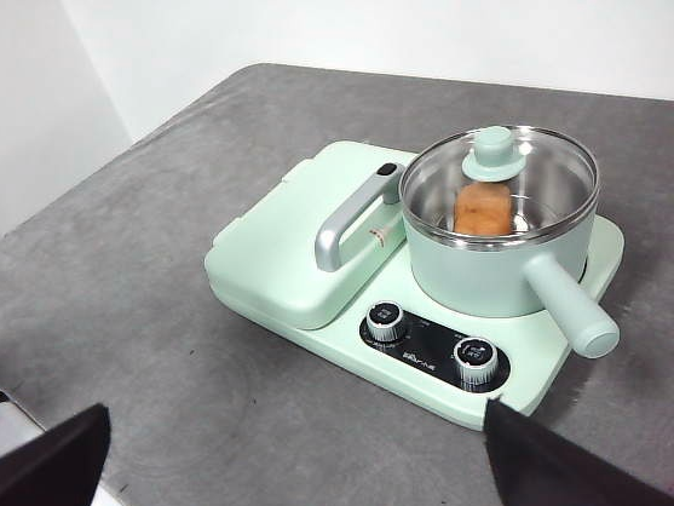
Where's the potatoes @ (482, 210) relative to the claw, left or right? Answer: right
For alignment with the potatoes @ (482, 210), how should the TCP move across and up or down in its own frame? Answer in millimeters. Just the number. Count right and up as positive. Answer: [152, -30]
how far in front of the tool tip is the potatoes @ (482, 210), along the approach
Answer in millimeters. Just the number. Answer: 336
